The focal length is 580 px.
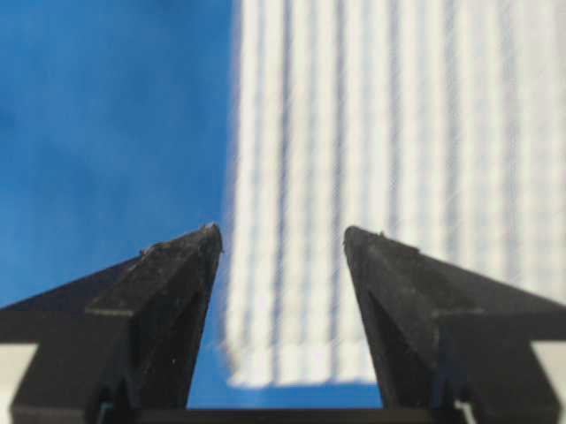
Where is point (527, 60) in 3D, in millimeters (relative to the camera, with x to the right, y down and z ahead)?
(118, -76, 272)

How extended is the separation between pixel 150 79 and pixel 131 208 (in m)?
0.068

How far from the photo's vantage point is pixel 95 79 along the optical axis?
303 mm

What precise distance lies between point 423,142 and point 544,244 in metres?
0.072

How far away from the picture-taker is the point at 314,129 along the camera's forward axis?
284 mm

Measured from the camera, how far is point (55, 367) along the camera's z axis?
73 millimetres

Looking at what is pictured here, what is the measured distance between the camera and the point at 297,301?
27.3 cm

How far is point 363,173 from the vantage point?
278 mm

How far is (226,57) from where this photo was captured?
0.295 m

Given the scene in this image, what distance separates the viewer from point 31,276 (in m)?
0.288

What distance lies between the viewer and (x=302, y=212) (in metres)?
0.279

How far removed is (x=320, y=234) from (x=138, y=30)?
5.74 inches

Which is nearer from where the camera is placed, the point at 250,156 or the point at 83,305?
the point at 83,305

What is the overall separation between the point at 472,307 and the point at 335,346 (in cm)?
18.7

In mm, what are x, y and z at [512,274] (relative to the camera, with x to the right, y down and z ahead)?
(106, 25, 260)

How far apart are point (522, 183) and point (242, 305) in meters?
0.142

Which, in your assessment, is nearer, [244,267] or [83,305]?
[83,305]

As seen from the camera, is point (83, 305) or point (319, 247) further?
point (319, 247)

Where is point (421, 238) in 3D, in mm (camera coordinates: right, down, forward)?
(67, 8, 269)

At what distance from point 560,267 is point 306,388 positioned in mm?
127

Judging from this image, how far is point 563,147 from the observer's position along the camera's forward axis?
0.266 meters
